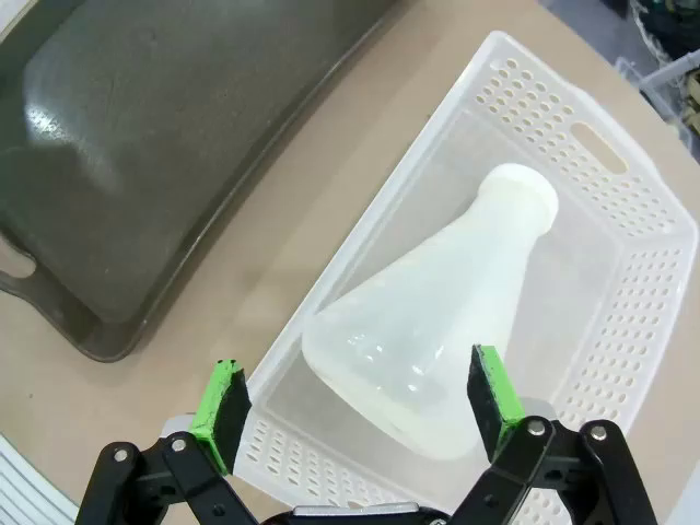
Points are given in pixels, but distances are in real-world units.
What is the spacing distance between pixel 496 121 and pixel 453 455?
23.1 cm

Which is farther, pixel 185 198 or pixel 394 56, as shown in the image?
pixel 394 56

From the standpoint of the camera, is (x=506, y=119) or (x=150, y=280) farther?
(x=506, y=119)

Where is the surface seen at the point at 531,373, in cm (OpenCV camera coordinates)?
(13.3, 7.5, 26.5)

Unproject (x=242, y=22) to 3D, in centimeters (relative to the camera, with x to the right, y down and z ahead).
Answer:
(-8.3, -19.1, 25.5)

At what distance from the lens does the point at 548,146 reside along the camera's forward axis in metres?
0.258

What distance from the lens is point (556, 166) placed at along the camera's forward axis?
27.1 cm

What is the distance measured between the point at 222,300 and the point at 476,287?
0.501ft

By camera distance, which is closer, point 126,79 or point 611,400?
point 611,400

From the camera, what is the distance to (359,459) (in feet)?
0.798

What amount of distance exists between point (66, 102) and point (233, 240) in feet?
0.606

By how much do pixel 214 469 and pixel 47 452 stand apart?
25.5 cm

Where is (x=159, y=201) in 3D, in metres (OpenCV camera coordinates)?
(-0.126, -0.046, 0.238)

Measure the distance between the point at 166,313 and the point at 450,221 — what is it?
19.8cm

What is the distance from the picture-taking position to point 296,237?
25.1 centimetres

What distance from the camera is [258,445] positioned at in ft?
0.648

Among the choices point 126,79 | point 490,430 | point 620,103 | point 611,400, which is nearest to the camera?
point 490,430

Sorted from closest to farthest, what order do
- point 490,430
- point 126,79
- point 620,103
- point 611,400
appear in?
1. point 490,430
2. point 611,400
3. point 126,79
4. point 620,103

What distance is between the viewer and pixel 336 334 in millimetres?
173

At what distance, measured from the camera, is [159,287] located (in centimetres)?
23.4

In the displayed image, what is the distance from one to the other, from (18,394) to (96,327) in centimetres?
10.4

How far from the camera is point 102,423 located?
223 mm

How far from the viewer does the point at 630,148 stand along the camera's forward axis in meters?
0.211
